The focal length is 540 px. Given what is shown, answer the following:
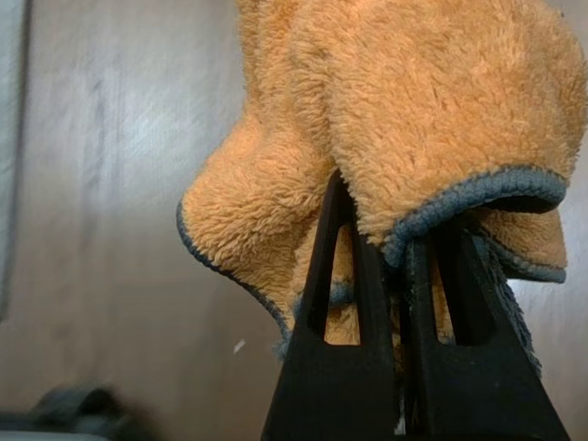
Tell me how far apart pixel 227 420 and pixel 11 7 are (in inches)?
25.65

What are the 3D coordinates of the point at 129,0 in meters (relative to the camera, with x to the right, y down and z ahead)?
(-0.239, -0.320, 0.776)

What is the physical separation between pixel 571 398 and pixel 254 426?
0.39 m

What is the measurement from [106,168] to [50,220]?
101mm

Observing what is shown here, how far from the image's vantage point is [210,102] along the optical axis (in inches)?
29.12

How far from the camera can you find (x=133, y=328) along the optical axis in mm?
710

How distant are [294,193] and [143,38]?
717mm

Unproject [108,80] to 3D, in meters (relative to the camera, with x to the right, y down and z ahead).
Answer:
(-0.261, -0.198, 0.762)

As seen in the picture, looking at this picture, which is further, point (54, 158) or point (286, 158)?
point (54, 158)

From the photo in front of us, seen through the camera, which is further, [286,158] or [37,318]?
[37,318]

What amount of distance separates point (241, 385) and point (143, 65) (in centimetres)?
45.1

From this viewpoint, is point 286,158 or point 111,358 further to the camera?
point 111,358

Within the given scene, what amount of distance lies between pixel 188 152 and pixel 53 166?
18.7 cm

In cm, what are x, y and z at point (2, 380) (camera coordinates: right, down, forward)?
(-37.2, 20.2, 72.3)

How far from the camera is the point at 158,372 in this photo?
2.293 feet

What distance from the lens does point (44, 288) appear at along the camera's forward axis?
73.2cm

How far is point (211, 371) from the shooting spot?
2.265 feet

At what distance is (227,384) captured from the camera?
686 millimetres

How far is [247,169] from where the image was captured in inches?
5.41

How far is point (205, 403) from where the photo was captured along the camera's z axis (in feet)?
2.25

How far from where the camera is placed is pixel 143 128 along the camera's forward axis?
0.75 meters
